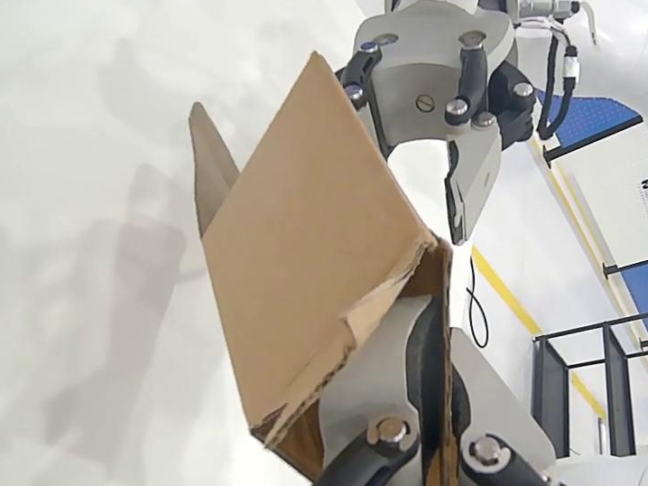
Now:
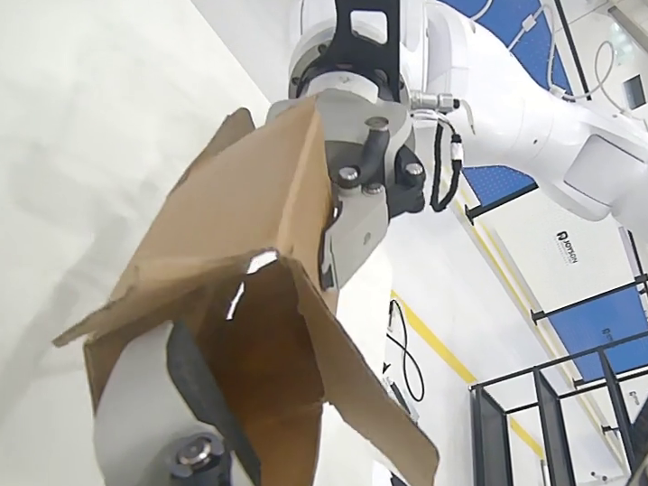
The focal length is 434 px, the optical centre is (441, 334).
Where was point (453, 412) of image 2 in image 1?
[515, 362]
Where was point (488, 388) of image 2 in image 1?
[553, 341]
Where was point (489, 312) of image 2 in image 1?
[559, 263]
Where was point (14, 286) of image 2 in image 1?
[117, 195]
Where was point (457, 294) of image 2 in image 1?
[527, 243]
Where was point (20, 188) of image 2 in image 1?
[119, 90]
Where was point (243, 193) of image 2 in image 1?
moved
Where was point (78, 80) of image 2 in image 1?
out of view
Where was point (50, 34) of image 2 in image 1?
out of view
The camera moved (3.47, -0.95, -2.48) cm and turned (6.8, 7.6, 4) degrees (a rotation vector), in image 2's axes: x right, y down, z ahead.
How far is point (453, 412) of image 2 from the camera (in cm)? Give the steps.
Match in image 1: (515, 362)
Lens distortion: small
Corrected for the turn = (515, 362) rotated by (-6.8, -7.6, -4) degrees = (461, 410)
Disparity in x = 461 − 453 = 8 px, too small to triangulate
Estimated depth ≈ 210.4 cm
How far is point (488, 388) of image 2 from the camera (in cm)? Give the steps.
Match in image 1: (553, 341)
Lens distortion: small
Corrected for the turn = (553, 341) rotated by (-6.8, -7.6, -4) degrees = (496, 386)
Disparity in x = 496 − 488 = 8 px, too small to triangulate
Estimated depth ≈ 250.5 cm
